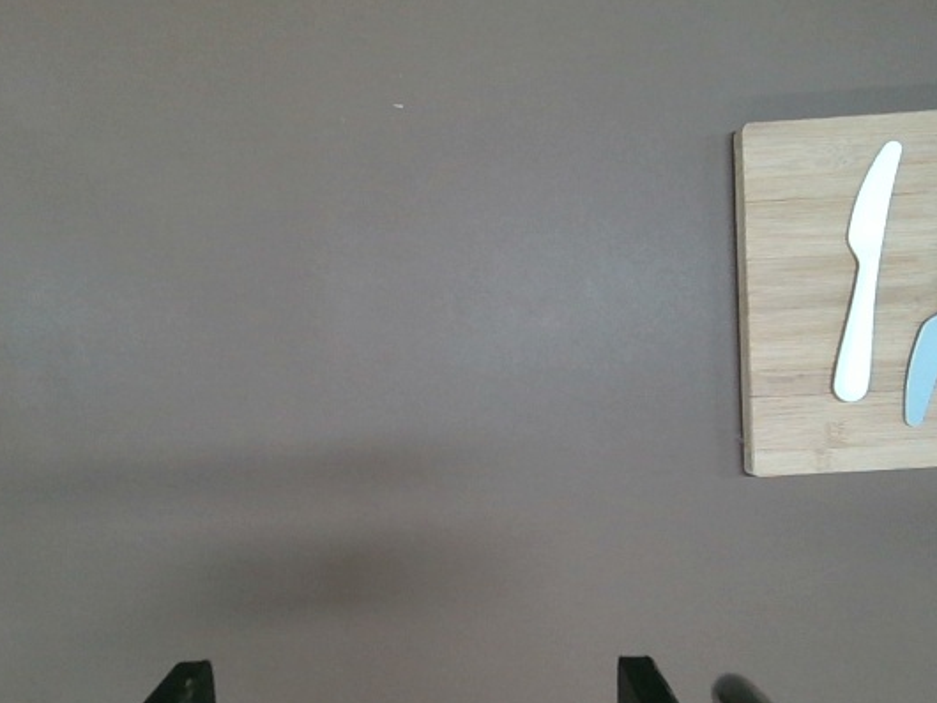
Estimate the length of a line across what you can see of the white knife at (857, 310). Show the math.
True size ≈ 16.4 cm
Edges: (845, 399), (879, 153)
Apparent size = sqrt((879 - 845)^2 + (399 - 153)^2) = 248 px
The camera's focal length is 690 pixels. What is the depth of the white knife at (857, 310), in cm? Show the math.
Depth = focal length * true size / apparent size = 690 * 16.4 / 248 = 45.6 cm
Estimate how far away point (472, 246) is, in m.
0.47
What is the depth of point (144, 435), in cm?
48.7
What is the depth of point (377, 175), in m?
0.47
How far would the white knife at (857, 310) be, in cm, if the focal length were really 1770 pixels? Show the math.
Depth = focal length * true size / apparent size = 1770 * 16.4 / 248 = 117.0 cm
